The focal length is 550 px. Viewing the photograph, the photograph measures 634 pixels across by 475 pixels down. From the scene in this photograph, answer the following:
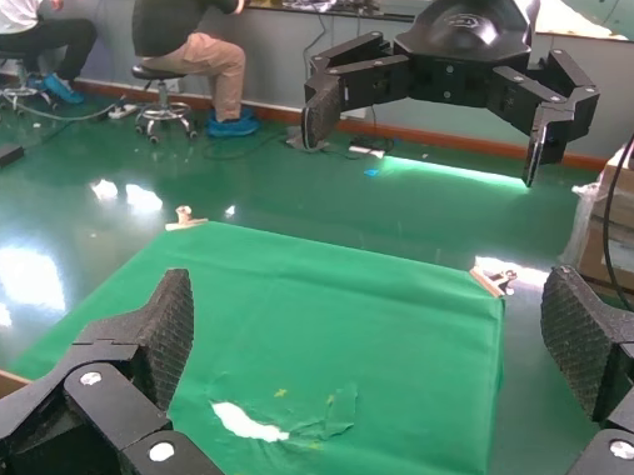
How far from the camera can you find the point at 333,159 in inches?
125.05

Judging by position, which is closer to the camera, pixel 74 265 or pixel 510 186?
pixel 74 265

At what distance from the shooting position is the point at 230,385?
0.670m

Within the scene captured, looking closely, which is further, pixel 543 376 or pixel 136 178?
pixel 136 178

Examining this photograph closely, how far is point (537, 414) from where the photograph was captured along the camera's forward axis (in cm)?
160.7

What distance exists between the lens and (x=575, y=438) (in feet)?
5.032

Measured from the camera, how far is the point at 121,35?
3.872m

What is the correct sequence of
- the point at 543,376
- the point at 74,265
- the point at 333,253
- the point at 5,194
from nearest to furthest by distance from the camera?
the point at 333,253 < the point at 543,376 < the point at 74,265 < the point at 5,194

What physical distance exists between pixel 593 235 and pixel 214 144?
224.6cm

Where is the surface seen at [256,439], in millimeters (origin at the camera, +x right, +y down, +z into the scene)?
(-66, 225, 601)

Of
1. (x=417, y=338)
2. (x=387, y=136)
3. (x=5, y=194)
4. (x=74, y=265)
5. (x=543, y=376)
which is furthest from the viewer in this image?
(x=387, y=136)

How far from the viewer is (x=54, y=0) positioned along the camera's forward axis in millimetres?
3664

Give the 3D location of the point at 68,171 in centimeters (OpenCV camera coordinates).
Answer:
(-134.8, -35.5, 300.4)

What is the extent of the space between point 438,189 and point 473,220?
13.24 inches

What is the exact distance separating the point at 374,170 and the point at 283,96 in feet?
3.170

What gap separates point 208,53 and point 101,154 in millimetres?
855

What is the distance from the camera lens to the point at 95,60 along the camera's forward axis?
13.341ft

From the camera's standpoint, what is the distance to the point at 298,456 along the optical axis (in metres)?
0.581

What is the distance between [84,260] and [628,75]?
2748 mm

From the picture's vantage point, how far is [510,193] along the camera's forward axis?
2789 mm

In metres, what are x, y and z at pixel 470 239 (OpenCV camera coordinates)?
(0.693, 0.009, 2.425)

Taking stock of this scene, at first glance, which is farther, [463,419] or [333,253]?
[333,253]

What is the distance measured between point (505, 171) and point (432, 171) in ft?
1.351
